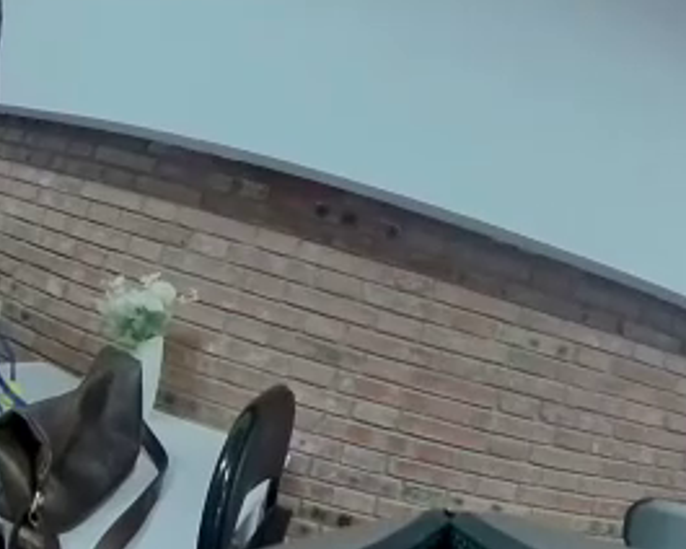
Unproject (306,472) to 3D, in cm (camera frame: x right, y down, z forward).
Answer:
(-11.0, 49.4, 92.9)

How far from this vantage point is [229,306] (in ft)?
3.344

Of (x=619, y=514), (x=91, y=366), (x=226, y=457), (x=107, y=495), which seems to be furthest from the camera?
(x=619, y=514)

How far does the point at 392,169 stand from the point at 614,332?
2.451 feet

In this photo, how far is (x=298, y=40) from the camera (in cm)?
96.7

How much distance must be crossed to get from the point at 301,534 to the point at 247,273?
0.690m

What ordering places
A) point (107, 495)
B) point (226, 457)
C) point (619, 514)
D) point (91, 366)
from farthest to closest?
1. point (619, 514)
2. point (91, 366)
3. point (107, 495)
4. point (226, 457)

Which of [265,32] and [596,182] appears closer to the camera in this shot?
[596,182]

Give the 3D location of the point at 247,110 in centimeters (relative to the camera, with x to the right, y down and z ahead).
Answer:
(-24.1, -39.6, 95.2)

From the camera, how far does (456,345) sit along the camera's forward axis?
93.8 cm

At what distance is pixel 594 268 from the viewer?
834 mm

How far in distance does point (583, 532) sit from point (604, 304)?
0.673 metres

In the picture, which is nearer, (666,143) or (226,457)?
(226,457)

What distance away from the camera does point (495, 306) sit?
37.12 inches

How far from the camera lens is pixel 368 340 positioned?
3.169ft

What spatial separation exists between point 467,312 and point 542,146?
1.512ft

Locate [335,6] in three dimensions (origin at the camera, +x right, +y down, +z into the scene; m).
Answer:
(-0.053, -0.713, 0.973)

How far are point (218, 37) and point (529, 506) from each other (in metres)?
1.504

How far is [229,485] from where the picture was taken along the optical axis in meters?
0.365

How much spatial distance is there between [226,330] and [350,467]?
1.535 feet

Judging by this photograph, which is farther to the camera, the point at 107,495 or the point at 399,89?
the point at 399,89

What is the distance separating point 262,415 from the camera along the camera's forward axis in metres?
0.488

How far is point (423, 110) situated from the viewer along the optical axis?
2.953ft
